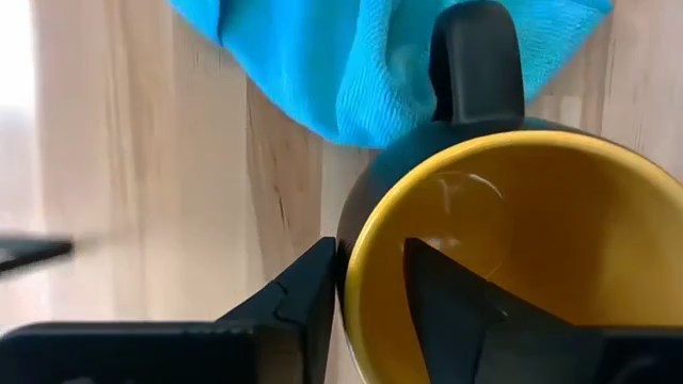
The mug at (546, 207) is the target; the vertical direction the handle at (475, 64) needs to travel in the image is down.
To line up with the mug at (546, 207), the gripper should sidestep right.
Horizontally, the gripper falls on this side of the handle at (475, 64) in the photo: left
